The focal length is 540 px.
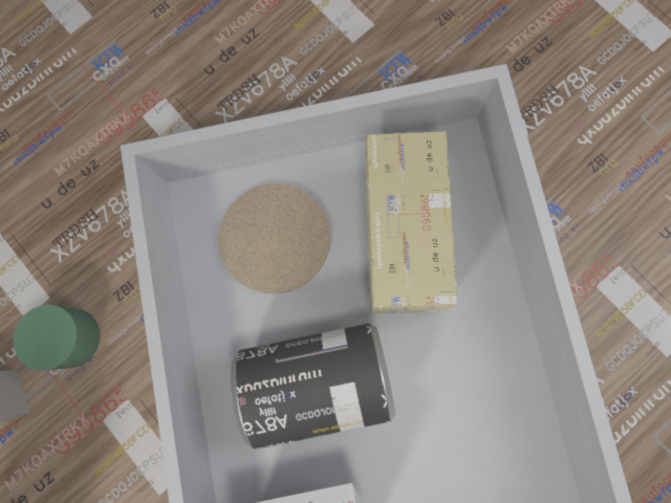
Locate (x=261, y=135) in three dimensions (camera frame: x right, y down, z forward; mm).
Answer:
(-58, -91, 420)

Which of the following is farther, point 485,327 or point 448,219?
point 485,327

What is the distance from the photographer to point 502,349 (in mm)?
439

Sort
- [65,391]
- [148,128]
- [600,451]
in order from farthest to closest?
[148,128] → [65,391] → [600,451]

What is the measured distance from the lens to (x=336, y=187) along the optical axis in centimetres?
47.0

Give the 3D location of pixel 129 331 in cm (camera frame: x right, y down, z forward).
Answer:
(-17.7, 6.9, 45.9)

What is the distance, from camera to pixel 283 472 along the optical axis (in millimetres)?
430

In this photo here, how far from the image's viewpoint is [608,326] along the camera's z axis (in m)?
0.441

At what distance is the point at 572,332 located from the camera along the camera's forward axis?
0.369 metres

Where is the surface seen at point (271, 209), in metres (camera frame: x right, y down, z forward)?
(-0.056, -0.037, 0.465)

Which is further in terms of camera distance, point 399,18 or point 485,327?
point 399,18

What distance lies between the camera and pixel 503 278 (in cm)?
44.9

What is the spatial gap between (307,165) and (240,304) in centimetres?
13.5

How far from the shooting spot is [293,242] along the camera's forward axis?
45.9 cm

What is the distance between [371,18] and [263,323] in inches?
11.73

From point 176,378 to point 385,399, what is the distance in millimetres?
155

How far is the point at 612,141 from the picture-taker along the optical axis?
468 mm

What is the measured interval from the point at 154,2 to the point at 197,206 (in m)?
0.210

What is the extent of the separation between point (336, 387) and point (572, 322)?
170mm

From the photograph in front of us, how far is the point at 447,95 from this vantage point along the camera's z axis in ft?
1.370

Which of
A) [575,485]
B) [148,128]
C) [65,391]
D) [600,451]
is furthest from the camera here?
[148,128]

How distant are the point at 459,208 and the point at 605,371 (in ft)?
0.583

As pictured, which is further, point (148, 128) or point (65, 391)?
point (148, 128)
